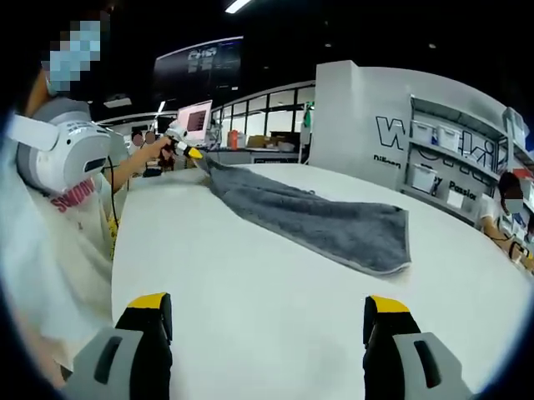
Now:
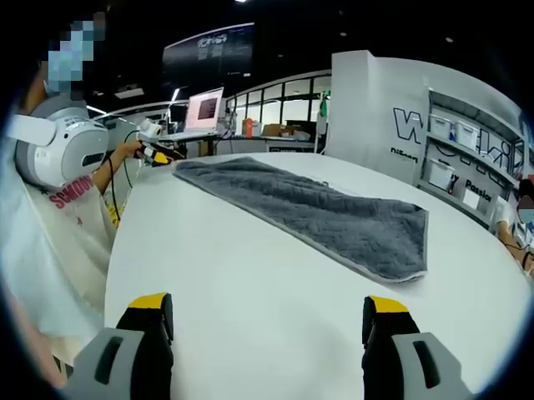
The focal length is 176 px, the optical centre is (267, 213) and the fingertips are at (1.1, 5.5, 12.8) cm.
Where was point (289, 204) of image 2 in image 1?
[280, 211]
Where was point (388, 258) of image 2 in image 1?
[375, 253]
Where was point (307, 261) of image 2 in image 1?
[302, 259]
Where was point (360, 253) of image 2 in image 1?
[349, 251]
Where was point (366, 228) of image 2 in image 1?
[352, 229]
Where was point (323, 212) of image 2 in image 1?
[311, 217]
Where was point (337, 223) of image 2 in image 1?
[325, 226]
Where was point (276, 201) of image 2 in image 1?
[268, 208]
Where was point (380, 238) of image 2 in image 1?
[366, 237]
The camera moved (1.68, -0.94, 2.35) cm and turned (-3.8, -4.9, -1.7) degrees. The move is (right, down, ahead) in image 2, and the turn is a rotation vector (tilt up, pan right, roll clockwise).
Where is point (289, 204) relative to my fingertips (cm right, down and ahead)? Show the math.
In image 1: (280, 211)
Lens distortion: small
Without the rotation = (280, 211) rotated by (3.8, 4.9, 1.7) degrees = (296, 200)
Parallax in x = 296 - 289 = 7 px, too small to triangulate
Depth by eye ~ 32.8 cm
Right of the camera = (x - centre x) * depth / focal length = (289 - 267) * 32.8 / 176 = 4.1 cm
Down from the camera = (y - centre y) * depth / focal length = (204 - 213) * 32.8 / 176 = -1.7 cm
Offset = (right, down, depth) - fingertips = (4.1, -1.7, 32.8) - (1.1, 5.5, 12.8) = (3.0, -7.2, 20.0) cm
Between the fingers? no
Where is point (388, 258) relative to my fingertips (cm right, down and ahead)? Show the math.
In image 1: (375, 253)
Lens distortion: large, but it has little effect on this depth
Without the rotation = (375, 253) rotated by (3.8, 4.9, 1.7) degrees = (394, 246)
Parallax in y = 246 - 258 = -12 px
Pixels from centre = 246 - 213 = 33 px
Depth = (focal length * move down - pixels from centre * move ahead) / parallax = (176 * (-0.94) - 33 * 2.35) / (-12) = (-165.44 - 77.55) / (-12) = -242.99 / (-12) = 20.2 cm
Right of the camera ~ 17.2 cm
Down from the camera ~ 6.3 cm
Offset = (right, down, depth) - fingertips = (17.2, 6.3, 20.2) - (1.1, 5.5, 12.8) = (16.1, 0.8, 7.4) cm
Between the fingers? no
